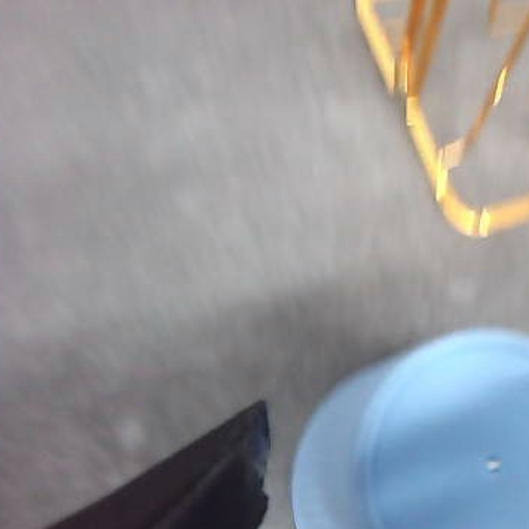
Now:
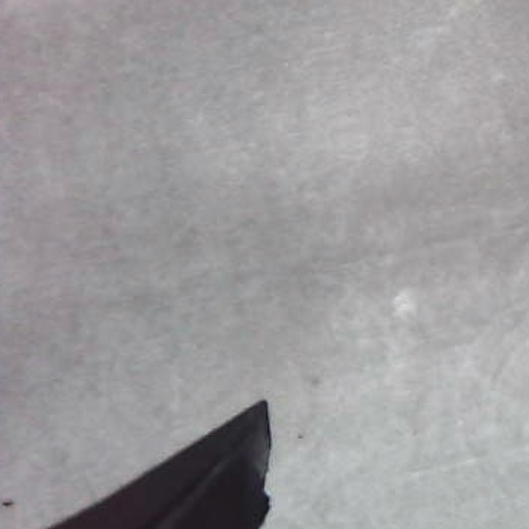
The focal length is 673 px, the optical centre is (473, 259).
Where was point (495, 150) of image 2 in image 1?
[236, 260]
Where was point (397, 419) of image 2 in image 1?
out of view
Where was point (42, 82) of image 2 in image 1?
out of view
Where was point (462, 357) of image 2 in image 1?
hidden
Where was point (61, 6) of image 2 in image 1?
out of view
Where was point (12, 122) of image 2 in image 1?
out of view
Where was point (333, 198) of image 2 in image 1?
[45, 328]
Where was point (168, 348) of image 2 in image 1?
out of view
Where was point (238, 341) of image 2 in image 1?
out of view
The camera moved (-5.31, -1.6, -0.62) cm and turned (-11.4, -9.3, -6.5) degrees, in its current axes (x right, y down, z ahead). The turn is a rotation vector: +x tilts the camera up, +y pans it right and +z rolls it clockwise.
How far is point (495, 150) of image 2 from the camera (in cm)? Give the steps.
In image 1: (236, 260)
Lens distortion: small
Without the rotation = (236, 260) rotated by (11.4, 9.3, 6.5) degrees = (358, 107)
Shift in x = 358 - 495 = -137 px
Pixels from centre = 358 - 473 = -115 px
Depth = (focal length × move right - pixels from centre × move ahead) / shift = (673 × (-5.31) - (-115) × (-0.62)) / (-137) = (-3573.63 - 71.3) / (-137) = -3644.93 / (-137) = 26.6 cm
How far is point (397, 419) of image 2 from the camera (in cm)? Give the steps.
In image 1: out of view, so can't triangulate
Estimated depth ≈ 25.3 cm
